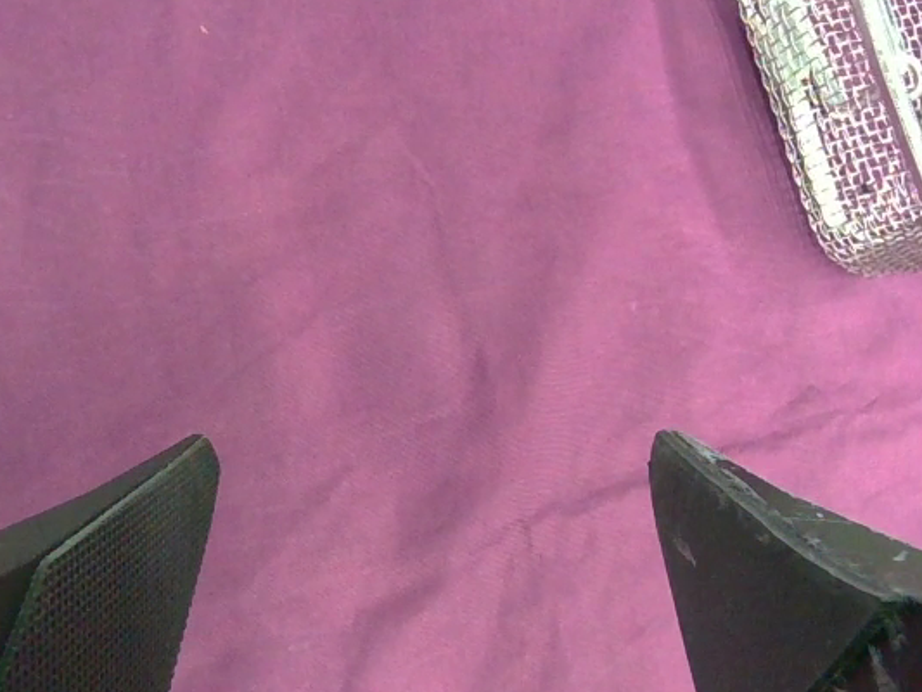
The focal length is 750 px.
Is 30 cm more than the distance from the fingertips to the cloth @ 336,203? Yes
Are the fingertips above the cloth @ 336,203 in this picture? No
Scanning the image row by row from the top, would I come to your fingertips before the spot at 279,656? Yes
